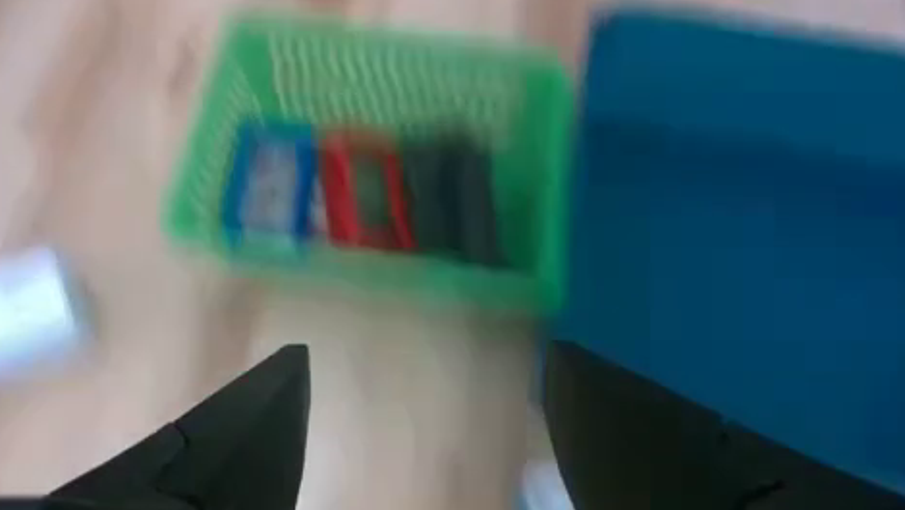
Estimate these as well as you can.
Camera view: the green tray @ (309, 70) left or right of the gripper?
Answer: Left
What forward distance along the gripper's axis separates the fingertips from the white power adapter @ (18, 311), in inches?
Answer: 5.5 in
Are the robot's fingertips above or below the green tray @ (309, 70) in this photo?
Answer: Below
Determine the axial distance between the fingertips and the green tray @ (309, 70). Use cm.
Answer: 21.0 cm
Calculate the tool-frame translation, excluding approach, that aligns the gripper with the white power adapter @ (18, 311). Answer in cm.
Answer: Left by 16.1 cm, then down by 5.4 cm
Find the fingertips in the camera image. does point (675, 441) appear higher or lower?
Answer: Lower
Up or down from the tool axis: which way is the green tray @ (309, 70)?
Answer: Up
